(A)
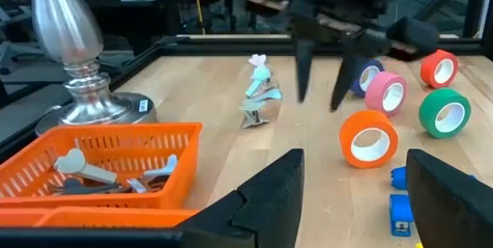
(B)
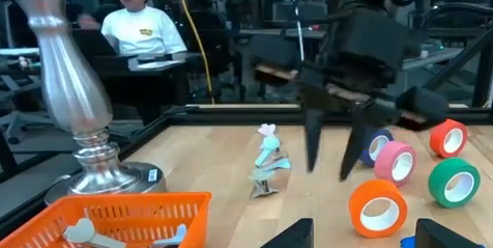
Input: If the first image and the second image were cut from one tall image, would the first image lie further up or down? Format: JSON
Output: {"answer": "down"}
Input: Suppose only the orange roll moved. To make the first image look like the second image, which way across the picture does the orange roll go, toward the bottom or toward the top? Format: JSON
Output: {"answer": "toward the bottom"}
